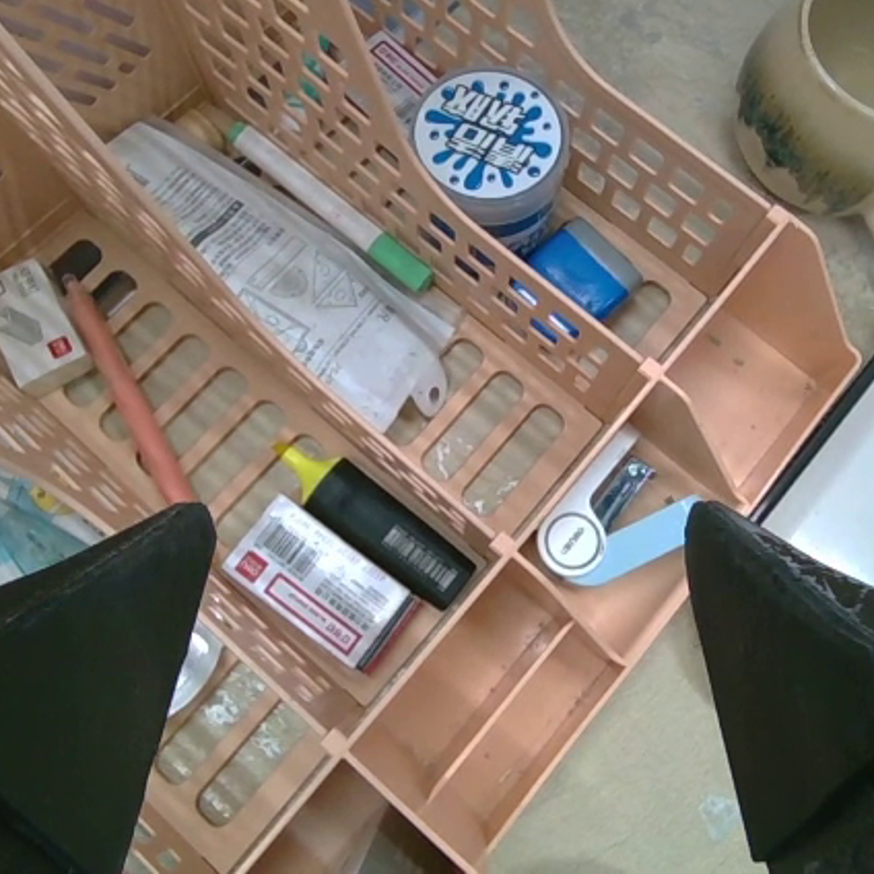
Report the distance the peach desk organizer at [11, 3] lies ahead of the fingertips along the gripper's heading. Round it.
~21 cm
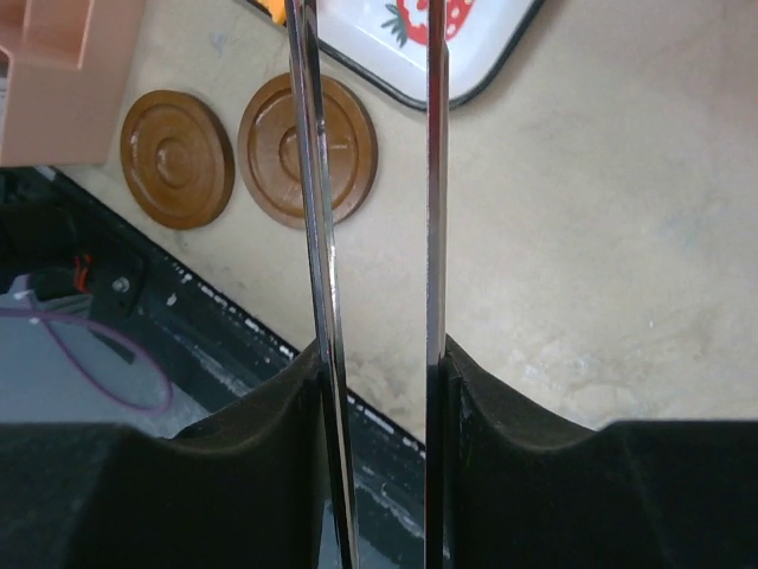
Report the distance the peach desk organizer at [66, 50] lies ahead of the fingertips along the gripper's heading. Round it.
~28 cm
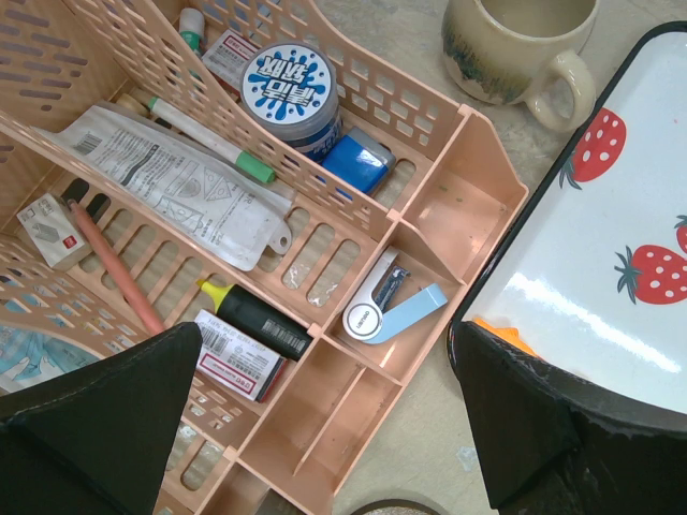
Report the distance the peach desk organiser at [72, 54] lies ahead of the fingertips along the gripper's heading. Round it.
~22 cm
